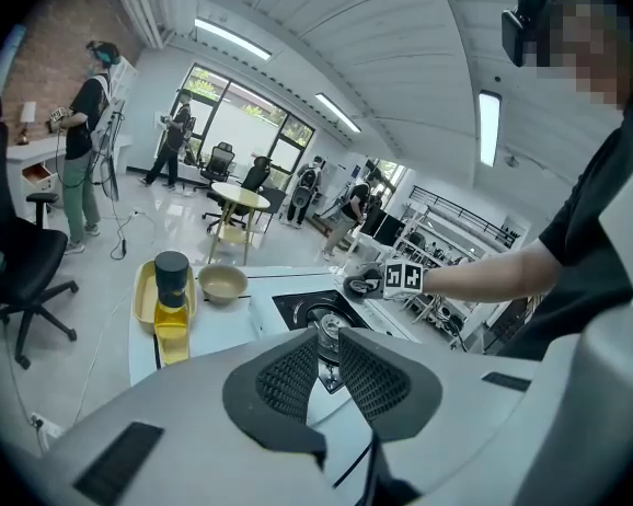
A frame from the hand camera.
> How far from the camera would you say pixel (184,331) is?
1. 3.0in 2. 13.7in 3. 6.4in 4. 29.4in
3.
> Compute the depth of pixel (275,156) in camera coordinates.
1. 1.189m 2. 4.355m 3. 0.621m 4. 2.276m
2.
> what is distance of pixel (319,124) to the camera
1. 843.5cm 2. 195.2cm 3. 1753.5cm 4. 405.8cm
4.
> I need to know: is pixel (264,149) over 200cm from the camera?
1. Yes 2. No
1.
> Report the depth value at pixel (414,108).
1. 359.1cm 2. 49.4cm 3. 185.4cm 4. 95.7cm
3.
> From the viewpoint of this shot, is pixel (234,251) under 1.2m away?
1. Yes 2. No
2.
